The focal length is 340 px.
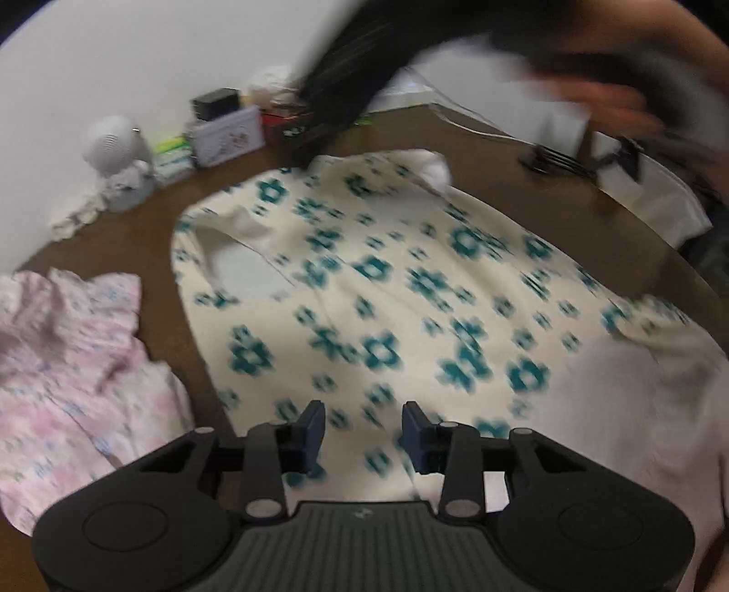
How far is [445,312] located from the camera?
0.238 metres

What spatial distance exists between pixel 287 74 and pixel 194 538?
0.551m

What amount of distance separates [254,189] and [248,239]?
0.066m

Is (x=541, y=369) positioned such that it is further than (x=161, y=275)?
No

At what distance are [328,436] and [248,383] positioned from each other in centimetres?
6.2

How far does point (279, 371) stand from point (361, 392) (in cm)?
5.4

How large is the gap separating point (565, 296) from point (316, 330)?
200mm

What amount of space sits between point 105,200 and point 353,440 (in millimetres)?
459

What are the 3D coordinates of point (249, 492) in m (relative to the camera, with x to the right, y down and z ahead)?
(-0.025, 0.036, 0.063)

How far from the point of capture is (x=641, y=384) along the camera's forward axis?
19.7cm

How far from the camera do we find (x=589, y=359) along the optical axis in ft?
0.691

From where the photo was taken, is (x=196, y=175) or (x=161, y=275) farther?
(x=196, y=175)

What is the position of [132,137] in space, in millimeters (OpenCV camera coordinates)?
(-296, -236, 301)

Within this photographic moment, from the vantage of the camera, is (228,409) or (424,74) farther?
(424,74)

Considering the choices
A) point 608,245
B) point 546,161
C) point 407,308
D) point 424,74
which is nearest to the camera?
point 407,308

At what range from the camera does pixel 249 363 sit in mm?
212

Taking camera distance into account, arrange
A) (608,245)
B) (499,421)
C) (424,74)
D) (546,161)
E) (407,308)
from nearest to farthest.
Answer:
(499,421)
(407,308)
(608,245)
(546,161)
(424,74)

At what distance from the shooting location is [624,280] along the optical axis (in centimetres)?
26.4

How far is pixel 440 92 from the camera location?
22.61 inches

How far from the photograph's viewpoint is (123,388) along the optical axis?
165mm

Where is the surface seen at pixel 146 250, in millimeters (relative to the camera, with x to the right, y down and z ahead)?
(-231, -77, 294)

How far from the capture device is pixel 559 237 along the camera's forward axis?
297 mm

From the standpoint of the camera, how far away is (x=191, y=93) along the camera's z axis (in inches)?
13.82
